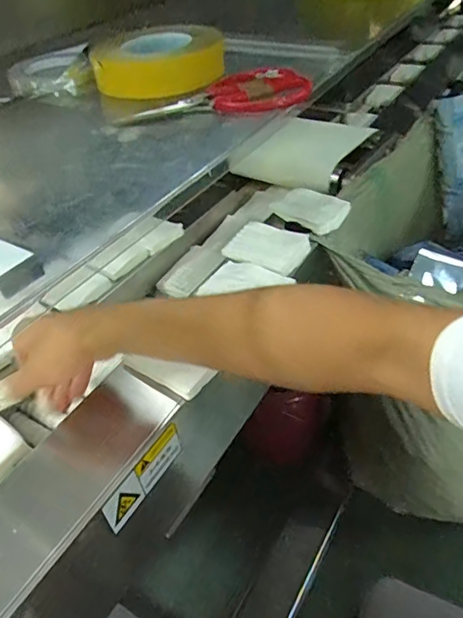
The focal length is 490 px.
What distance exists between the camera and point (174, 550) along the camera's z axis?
1.201 m

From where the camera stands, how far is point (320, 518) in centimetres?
118.3

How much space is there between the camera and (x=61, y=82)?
1.811ft

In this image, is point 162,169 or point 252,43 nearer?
point 162,169

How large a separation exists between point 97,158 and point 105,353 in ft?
0.542

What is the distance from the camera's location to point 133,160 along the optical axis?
40.6cm

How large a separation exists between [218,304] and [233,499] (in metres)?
0.916

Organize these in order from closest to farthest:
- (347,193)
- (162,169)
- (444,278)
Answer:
(162,169) < (347,193) < (444,278)

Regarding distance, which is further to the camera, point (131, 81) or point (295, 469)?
point (295, 469)

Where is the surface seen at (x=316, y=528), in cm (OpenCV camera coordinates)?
(20.4, 52.9, 118.0)

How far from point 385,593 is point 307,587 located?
48.5 cm

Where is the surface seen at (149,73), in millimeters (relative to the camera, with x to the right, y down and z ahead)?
(-86, -245, 510)

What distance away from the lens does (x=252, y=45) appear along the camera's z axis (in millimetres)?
625

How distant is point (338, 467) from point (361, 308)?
2.803ft

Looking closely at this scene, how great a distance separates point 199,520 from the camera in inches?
47.57

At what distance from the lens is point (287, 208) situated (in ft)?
2.353

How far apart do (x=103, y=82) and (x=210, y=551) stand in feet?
3.545

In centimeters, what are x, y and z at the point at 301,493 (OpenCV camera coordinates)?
(17.0, 44.7, 118.3)

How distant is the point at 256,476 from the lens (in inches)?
46.99

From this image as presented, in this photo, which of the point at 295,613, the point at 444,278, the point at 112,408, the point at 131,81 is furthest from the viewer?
the point at 295,613

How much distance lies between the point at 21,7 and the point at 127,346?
2.013ft

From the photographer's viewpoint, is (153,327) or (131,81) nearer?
(153,327)

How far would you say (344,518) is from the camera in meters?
1.165
